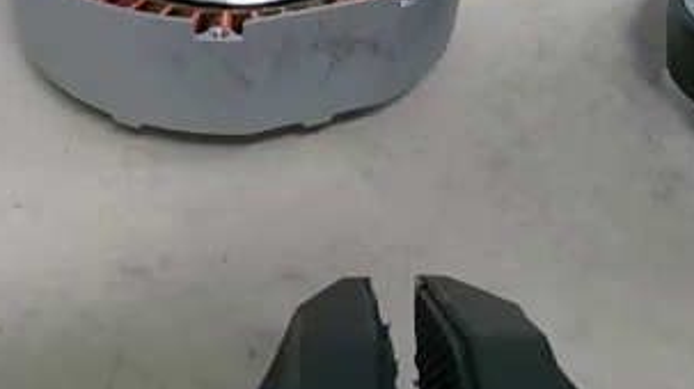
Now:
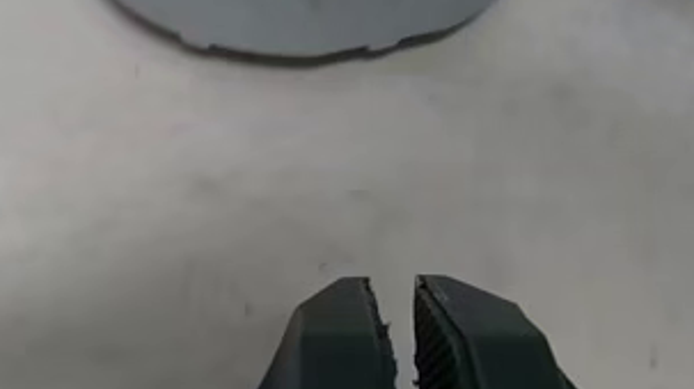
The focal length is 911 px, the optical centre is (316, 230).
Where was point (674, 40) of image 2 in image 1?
[607, 108]
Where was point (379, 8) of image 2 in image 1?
[310, 85]
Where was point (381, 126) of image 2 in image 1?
[315, 205]
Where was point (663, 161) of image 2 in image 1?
[595, 234]
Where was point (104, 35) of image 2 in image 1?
[37, 114]
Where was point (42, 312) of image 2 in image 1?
out of view
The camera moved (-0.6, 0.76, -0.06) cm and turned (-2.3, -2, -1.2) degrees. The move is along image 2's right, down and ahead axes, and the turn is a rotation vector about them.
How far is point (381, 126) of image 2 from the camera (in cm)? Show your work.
Same point in image 1: (315, 205)
Lens distortion: small
With the camera's turn undone = (315, 205) rotated by (2.3, 2, 1.2) degrees = (348, 169)
Shift in y = 169 - 126 = 43 px
Pixels from centre = 169 - 230 = -61 px
Depth = (focal length * move down - pixels from centre * move ahead) / shift = (911 * 0.76 - (-61) * (-0.06)) / 43 = (692.36 - 3.66) / 43 = 688.7 / 43 = 16.0 cm
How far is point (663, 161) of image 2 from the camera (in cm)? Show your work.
Same point in image 1: (595, 234)
Lens distortion: small
With the camera's turn undone = (595, 234) rotated by (2.3, 2, 1.2) degrees = (631, 204)
Shift in y = 204 - 161 = 43 px
Pixels from centre = 204 - 230 = -26 px
Depth = (focal length * move down - pixels from centre * move ahead) / shift = (911 * 0.76 - (-26) * (-0.06)) / 43 = (692.36 - 1.56) / 43 = 690.8 / 43 = 16.1 cm
